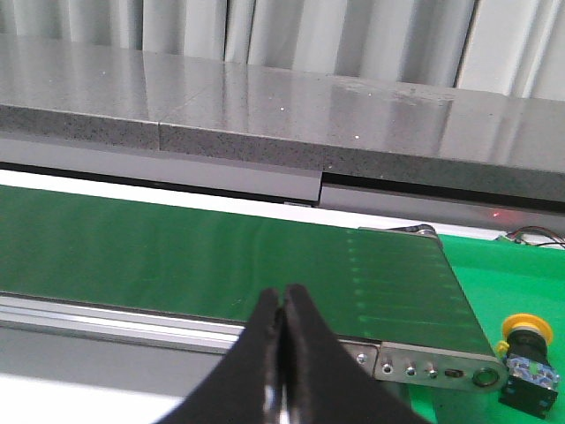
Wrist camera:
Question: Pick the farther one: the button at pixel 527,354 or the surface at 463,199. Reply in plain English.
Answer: The surface at 463,199 is the farther one.

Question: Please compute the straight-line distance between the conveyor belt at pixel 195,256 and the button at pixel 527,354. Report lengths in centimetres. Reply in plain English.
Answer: 27 cm

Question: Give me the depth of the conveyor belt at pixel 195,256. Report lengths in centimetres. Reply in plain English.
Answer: It's about 34 cm away.

